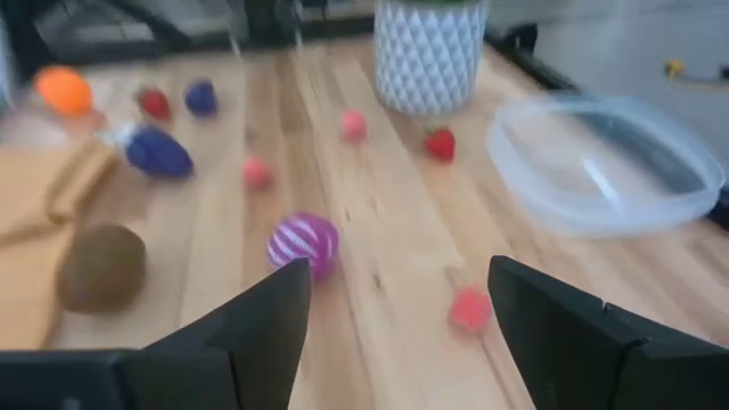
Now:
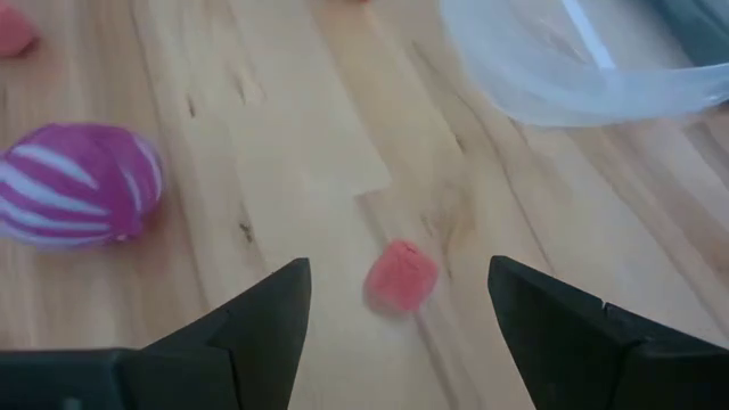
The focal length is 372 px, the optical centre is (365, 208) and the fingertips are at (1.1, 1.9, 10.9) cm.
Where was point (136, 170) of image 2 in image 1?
[332, 236]
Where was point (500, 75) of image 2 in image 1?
[533, 201]
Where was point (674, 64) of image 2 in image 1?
[662, 194]
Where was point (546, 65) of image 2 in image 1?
[560, 195]
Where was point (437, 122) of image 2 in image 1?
[495, 231]
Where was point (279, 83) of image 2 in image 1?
[397, 205]
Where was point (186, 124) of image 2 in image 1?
[344, 225]
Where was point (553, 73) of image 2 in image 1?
[565, 199]
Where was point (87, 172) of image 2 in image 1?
[315, 234]
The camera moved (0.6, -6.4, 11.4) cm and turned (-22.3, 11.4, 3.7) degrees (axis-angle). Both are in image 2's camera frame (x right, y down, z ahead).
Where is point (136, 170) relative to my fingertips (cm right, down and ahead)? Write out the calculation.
Same point in image 1: (332, 236)
Lens distortion: small
Corrected for the turn = (332, 236) rotated by (22.3, -11.4, -3.7) degrees = (248, 90)
Shift in x = 248 - 136 = 112 px
Pixels from centre = 248 - 365 = -117 px
Depth = (focal length × move right - pixels from centre × move ahead) / shift = (372 × 0.6 - (-117) × 11.4) / 112 = (223.2 - (-1333.8)) / 112 = 1557 / 112 = 13.9 cm
Right of the camera = (x - centre x) × depth / focal length = (136 - 365) × 13.9 / 372 = -8.6 cm
Down from the camera = (y - centre y) × depth / focal length = (170 - 208) × 13.9 / 372 = -1.4 cm
From the fingertips = (right, down, depth) - fingertips = (-8.6, -1.4, 13.9) - (1.1, 1.9, 10.9) = (-9.7, -3.3, 3.0) cm
Between the fingers? no
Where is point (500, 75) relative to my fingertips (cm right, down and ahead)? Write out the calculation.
Same point in image 1: (533, 201)
Lens distortion: small
Corrected for the turn = (533, 201) rotated by (22.3, -11.4, -3.7) degrees = (455, 44)
Shift in x = 455 - 500 = -45 px
Pixels from centre = 455 - 365 = 90 px
Depth = (focal length × move right - pixels from centre × move ahead) / shift = (372 × 0.6 - 90 × 11.4) / (-45) = (223.2 - 1026) / (-45) = -802.8 / (-45) = 17.8 cm
Right of the camera = (x - centre x) × depth / focal length = (500 - 365) × 17.8 / 372 = 6.5 cm
Down from the camera = (y - centre y) × depth / focal length = (75 - 208) × 17.8 / 372 = -6.4 cm
From the fingertips = (right, down, depth) - fingertips = (6.5, -6.4, 17.8) - (1.1, 1.9, 10.9) = (5.4, -8.3, 6.9) cm
Between the fingers? no
